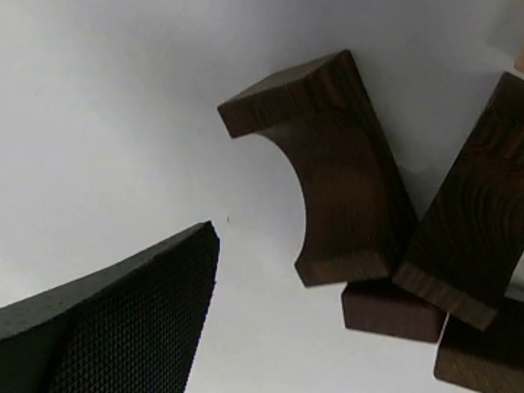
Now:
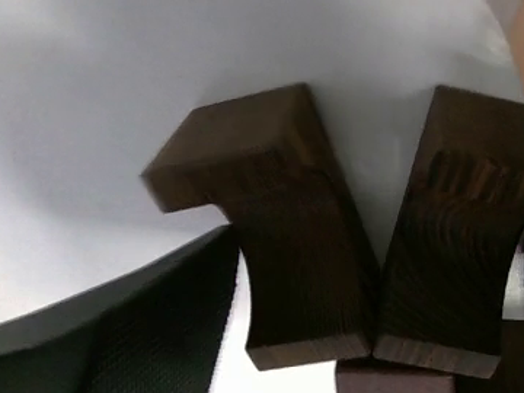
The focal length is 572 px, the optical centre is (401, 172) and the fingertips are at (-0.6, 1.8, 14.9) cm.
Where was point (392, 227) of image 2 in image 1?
[435, 191]
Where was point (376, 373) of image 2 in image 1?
[376, 299]
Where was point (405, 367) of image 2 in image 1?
[410, 298]
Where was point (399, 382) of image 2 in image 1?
[397, 310]
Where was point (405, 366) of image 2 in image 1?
[413, 297]
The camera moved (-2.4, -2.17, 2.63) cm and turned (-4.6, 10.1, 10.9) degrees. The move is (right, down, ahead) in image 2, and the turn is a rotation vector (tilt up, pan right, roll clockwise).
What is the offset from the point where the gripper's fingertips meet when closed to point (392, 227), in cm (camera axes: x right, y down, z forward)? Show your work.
In image 1: (435, 191)
Lens distortion: small
Without the rotation = (435, 191) rotated by (4.6, -10.1, -10.9) degrees = (333, 148)
Disparity in y = 148 - 227 = -79 px
Pixels from centre = 148 - 172 = -24 px
Depth = (focal length * move down - pixels from centre * move ahead) / disparity = (572 * (-2.17) - (-24) * 2.63) / (-79) = (-1241.24 - (-63.12)) / (-79) = -1178.12 / (-79) = 14.9 cm
Right of the camera = (x - centre x) * depth / focal length = (392 - 401) * 14.9 / 572 = -0.2 cm
Down from the camera = (y - centre y) * depth / focal length = (227 - 172) * 14.9 / 572 = 1.4 cm
From the fingertips = (right, down, depth) - fingertips = (-0.2, 1.4, 14.9) - (-0.6, 1.8, 14.9) = (0.4, -0.4, 0.0) cm
If I closed now, would that point be between the fingertips? yes
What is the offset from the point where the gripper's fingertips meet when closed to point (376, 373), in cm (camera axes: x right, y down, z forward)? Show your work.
In image 1: (376, 299)
Lens distortion: small
Without the rotation = (376, 299) rotated by (4.6, -10.1, -10.9) degrees = (295, 266)
Disparity in y = 266 - 373 = -107 px
Pixels from centre = 266 - 172 = 94 px
Depth = (focal length * move down - pixels from centre * move ahead) / disparity = (572 * (-2.17) - 94 * 2.63) / (-107) = (-1241.24 - 247.22) / (-107) = -1488.46 / (-107) = 13.9 cm
Right of the camera = (x - centre x) * depth / focal length = (376 - 401) * 13.9 / 572 = -0.6 cm
Down from the camera = (y - centre y) * depth / focal length = (373 - 172) * 13.9 / 572 = 4.9 cm
From the fingertips = (right, down, depth) - fingertips = (-0.6, 4.9, 13.9) - (-0.6, 1.8, 14.9) = (0.0, 3.1, -1.0) cm
If I closed now, would that point be between the fingertips? maybe
